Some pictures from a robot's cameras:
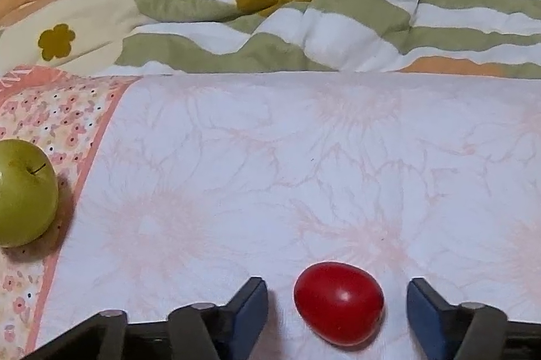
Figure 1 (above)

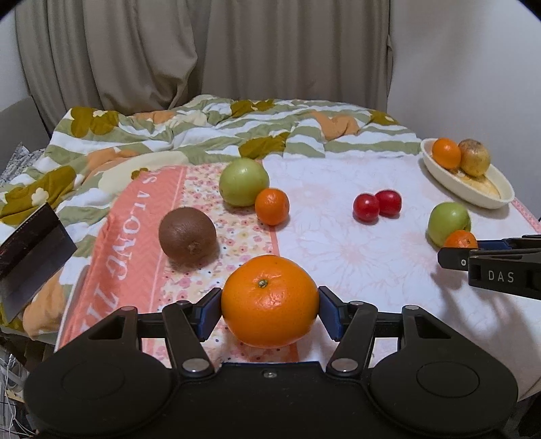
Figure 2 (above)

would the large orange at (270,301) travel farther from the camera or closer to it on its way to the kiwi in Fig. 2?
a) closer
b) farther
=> b)
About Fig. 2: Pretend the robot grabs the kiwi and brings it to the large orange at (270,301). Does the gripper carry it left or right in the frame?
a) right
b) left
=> a)
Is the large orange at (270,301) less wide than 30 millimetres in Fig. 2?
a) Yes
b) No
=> b)
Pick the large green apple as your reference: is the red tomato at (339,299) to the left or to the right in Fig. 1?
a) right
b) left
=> a)
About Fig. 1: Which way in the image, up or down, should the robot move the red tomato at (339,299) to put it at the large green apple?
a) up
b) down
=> a)
